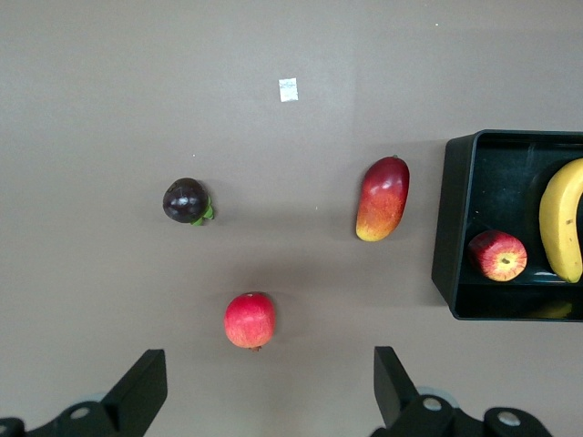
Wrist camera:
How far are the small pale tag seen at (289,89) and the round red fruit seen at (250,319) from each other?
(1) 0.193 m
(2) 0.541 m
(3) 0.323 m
(3)
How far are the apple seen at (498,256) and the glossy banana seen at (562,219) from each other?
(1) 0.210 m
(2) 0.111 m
(2)
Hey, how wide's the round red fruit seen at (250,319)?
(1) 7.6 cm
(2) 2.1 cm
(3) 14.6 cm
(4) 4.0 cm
(1)
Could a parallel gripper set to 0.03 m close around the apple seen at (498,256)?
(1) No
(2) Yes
(1)
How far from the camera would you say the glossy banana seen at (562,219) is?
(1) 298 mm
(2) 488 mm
(2)
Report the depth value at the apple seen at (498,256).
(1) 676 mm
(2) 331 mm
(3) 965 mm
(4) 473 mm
(4)
